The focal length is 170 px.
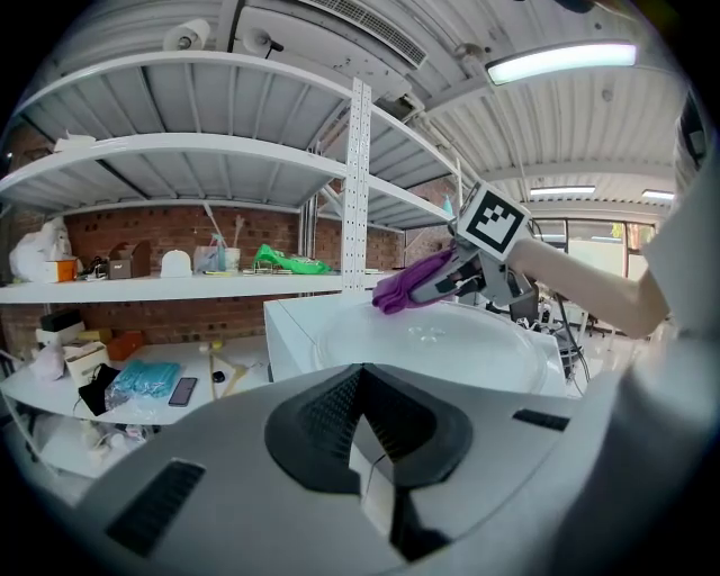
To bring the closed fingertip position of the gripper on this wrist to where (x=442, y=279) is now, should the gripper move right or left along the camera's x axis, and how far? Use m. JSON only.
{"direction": "right", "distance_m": 0.102}

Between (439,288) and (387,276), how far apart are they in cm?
56.8

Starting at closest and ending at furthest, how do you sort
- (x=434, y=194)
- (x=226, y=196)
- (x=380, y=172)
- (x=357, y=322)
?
(x=357, y=322), (x=226, y=196), (x=380, y=172), (x=434, y=194)

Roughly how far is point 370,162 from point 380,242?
713 mm

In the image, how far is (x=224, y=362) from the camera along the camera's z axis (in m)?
0.632

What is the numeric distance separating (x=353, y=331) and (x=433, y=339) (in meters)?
0.100

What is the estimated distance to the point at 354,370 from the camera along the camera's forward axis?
9.7 centimetres

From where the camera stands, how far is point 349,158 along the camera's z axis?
56.4cm

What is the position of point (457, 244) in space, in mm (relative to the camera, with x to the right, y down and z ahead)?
(137, -55, 219)

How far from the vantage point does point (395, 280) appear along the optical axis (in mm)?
268

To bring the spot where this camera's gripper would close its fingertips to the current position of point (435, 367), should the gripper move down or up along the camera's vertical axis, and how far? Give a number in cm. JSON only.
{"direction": "down", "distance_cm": 2.4}

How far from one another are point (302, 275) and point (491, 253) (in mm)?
575

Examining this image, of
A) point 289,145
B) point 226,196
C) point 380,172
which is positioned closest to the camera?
point 226,196

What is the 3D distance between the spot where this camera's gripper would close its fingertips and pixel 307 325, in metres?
0.149

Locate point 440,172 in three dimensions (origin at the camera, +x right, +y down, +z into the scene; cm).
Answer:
(64.5, -89.7, 115.4)

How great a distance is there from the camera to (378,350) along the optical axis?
167 millimetres

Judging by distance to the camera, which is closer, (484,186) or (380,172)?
(484,186)

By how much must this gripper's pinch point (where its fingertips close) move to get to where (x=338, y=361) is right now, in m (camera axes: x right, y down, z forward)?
(-0.029, 0.020, 0.039)

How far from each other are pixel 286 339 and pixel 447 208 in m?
1.329

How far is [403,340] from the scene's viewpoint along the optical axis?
7.44 inches

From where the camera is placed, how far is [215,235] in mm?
712

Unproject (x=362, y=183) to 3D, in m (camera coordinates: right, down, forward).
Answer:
(0.009, -0.397, 0.618)

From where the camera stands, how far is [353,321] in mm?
254

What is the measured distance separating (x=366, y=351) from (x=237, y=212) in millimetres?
1160

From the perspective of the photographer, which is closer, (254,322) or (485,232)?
(485,232)

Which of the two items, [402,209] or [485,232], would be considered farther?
[402,209]

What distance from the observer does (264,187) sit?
2.316ft
